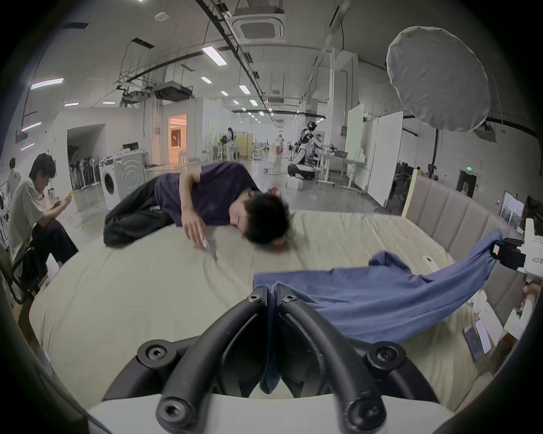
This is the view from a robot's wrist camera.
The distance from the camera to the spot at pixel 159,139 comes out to 18 feet.
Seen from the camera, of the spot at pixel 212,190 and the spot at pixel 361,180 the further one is the spot at pixel 361,180.
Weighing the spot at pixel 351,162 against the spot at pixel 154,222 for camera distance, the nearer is the spot at pixel 154,222.
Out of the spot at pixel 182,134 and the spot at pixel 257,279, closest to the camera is the spot at pixel 257,279.
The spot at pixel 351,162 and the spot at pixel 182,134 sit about 22 feet from each other.
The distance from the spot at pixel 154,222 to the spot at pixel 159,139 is 24 feet.
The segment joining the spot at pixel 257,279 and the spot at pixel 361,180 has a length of 13 feet.
